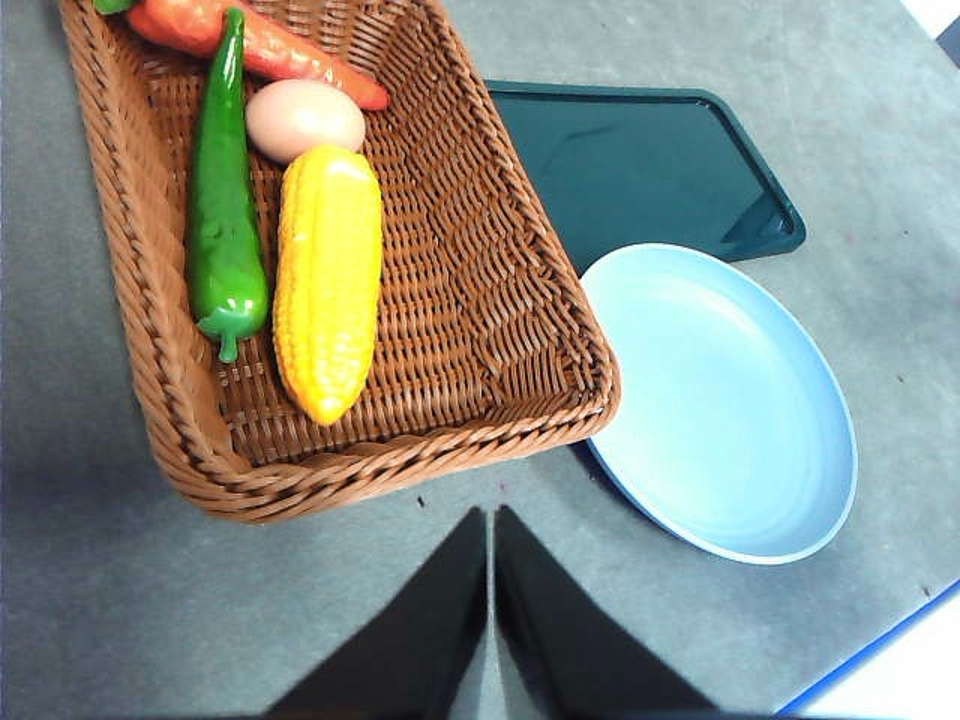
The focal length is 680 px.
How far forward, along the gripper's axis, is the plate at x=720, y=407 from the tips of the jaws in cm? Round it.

About 28 centimetres.

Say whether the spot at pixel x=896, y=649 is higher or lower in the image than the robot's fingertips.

Lower.

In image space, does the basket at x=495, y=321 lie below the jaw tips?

No.

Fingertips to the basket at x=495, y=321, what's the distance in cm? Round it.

About 24 centimetres.

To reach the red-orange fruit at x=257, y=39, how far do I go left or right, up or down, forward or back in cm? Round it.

Left 12 centimetres, up 10 centimetres, forward 28 centimetres.

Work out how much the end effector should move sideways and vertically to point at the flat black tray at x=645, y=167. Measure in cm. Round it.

Right 12 centimetres, up 3 centimetres.

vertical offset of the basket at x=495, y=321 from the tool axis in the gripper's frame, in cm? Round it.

Down 3 centimetres.

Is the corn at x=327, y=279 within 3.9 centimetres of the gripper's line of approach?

No.

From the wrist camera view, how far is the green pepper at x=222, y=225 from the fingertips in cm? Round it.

About 23 centimetres.

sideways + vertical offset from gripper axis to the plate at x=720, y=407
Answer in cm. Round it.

Right 14 centimetres, down 11 centimetres.

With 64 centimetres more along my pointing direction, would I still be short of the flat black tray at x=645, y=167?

No.

